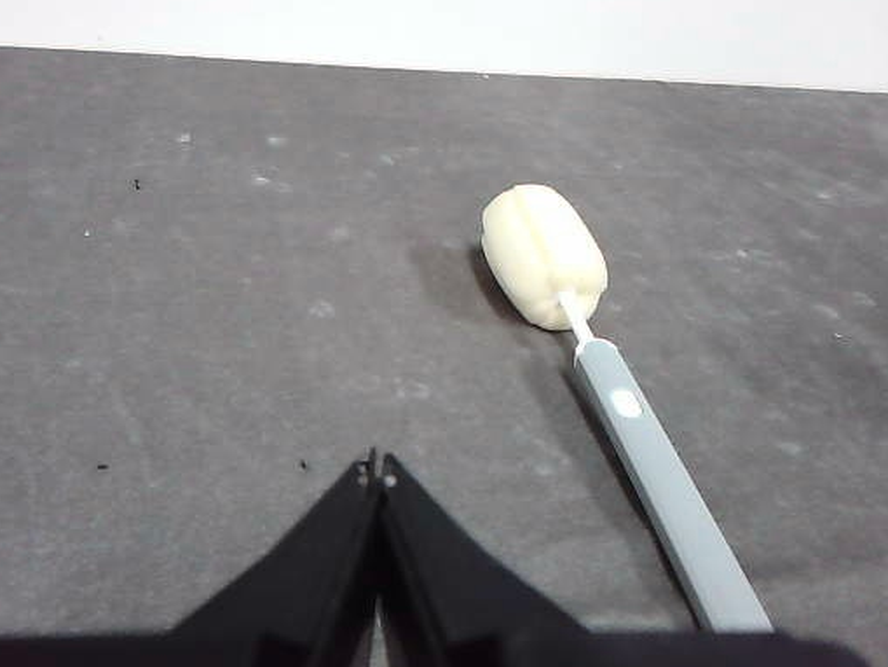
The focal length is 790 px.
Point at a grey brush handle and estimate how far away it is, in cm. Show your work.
Location: (714, 580)
Endpoints: (644, 503), (690, 480)
Span in the image = sqrt((690 - 644)^2 + (503 - 480)^2) = 51 px
Physical span: about 1.8 cm
Depth = focal length * physical span / span in the image = 790 * 1.8 / 51 = 27.9 cm
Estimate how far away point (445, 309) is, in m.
0.406
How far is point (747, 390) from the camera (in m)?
0.376
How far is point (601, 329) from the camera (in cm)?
40.9
